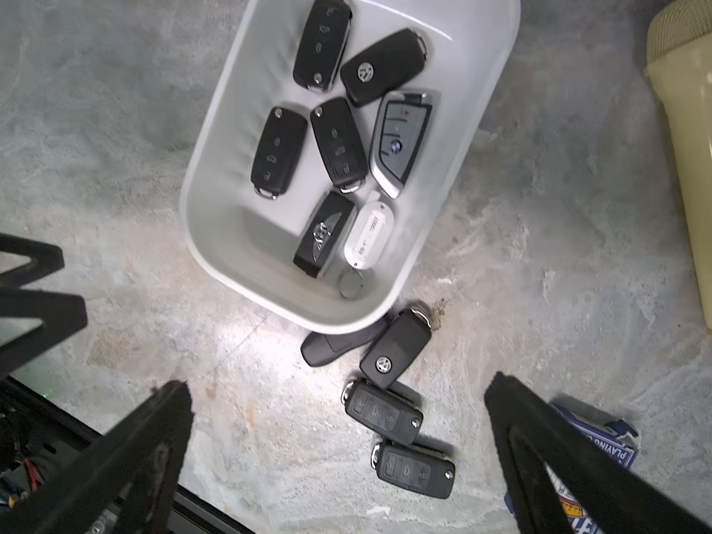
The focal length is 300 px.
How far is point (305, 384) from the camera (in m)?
0.27
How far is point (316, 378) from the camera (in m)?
0.27
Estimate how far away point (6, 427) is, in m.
0.29
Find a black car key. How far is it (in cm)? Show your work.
Pixel: (283, 136)
Endpoints: (257, 147), (298, 160)
Size in the image = √((298 - 257)² + (160 - 147)²) = 43 px
Actual size ≈ 3.7 cm
Distance = focal length · actual size / size in the image = 300 · 3.7 / 43 = 25.8 cm
